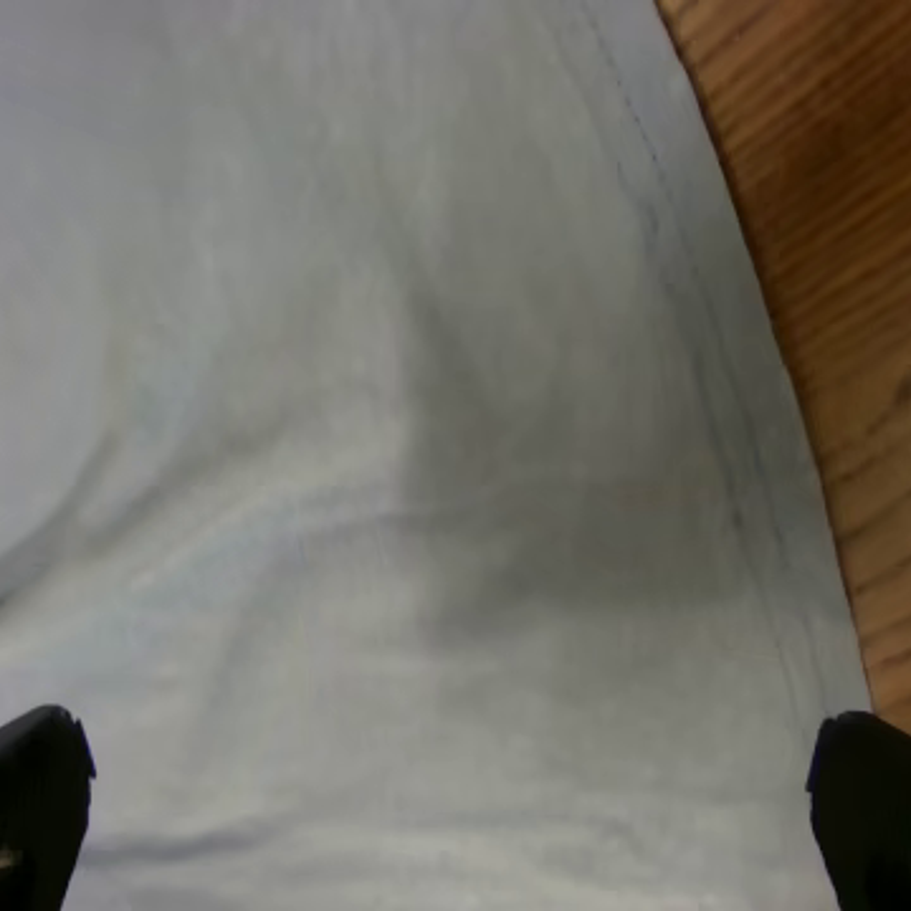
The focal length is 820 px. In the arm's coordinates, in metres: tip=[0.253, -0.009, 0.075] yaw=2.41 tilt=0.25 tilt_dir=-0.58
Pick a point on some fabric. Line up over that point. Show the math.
Fabric: pixel (256, 441)
Spot straight below the gripper: (550, 442)
Offset right in the image ~ -0.067 m
Offset up in the image ~ -0.008 m
Image right, in the arm's axes = (cos(yaw), sin(yaw)) = (cos(2.41), sin(2.41)) = (-0.744, 0.668)
Image up, in the arm's axes = (-sin(yaw), cos(yaw)) = (-0.668, -0.744)
Move = offset right * image right + offset up * image up = -0.067 * (-0.744, 0.668) + (-0.008) * (-0.668, -0.744) = (0.055, -0.039) m
Target = tip + move = (0.253, -0.009) + (0.055, -0.039) = (0.308, -0.048) m
Distance to move = sqrt(0.055**2 + (-0.039)**2) = 0.067 m
Already lined up (within 0.02 m)? 0.067 >= 0.02, so no
